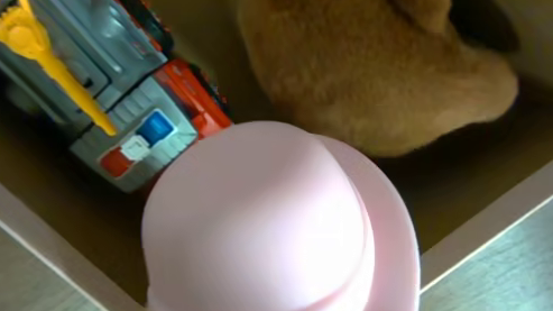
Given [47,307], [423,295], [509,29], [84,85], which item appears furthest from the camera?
[423,295]

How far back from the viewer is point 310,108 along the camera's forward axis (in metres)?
0.143

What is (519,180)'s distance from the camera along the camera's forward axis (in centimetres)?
14.1

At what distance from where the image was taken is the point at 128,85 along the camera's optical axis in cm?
12.6

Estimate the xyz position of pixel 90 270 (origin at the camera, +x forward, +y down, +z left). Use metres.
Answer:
(0.117, 0.038, 0.061)

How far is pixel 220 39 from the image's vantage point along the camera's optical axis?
19.3 centimetres

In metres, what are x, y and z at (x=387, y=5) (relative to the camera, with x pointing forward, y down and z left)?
(0.131, -0.054, -0.040)

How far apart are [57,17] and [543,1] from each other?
165 mm

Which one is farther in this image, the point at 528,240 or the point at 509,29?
the point at 528,240

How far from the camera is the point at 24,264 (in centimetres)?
21.1

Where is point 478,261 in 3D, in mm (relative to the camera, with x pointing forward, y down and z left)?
(262, 76, -146)

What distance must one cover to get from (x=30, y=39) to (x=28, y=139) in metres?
0.039

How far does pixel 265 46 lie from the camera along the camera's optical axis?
0.141 m

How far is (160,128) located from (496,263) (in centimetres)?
25.9

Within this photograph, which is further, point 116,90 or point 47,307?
point 47,307

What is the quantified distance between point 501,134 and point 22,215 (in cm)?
19.0

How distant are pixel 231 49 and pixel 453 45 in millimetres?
109

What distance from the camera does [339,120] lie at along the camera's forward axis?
14.3 cm

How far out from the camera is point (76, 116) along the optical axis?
12.4 centimetres

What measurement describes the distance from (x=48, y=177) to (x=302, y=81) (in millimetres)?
98

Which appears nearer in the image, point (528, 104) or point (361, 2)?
point (361, 2)

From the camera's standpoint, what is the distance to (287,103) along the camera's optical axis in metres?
0.148

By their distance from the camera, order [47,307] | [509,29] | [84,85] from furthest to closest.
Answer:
[47,307]
[509,29]
[84,85]
